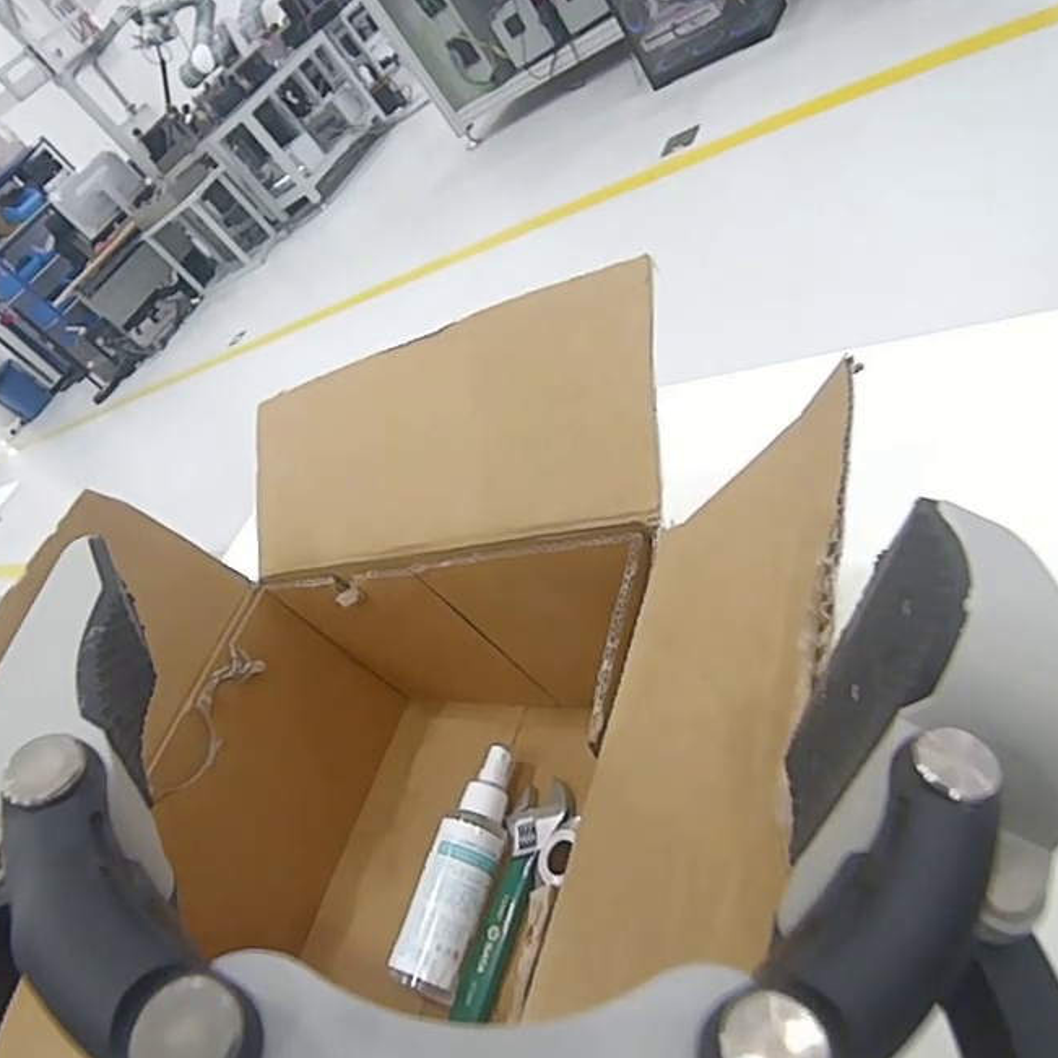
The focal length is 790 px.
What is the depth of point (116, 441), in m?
4.359
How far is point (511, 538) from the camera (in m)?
0.366
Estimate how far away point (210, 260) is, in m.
5.458
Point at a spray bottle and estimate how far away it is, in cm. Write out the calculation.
Position in the image: (467, 854)
Endpoints: (415, 992), (507, 749)
Span in the image = sqrt((507 - 415)**2 + (992 - 749)**2) = 260 px
Real span ~ 13.5 cm
Depth = focal length * real span / span in the image = 790 * 13.5 / 260 = 41.0 cm
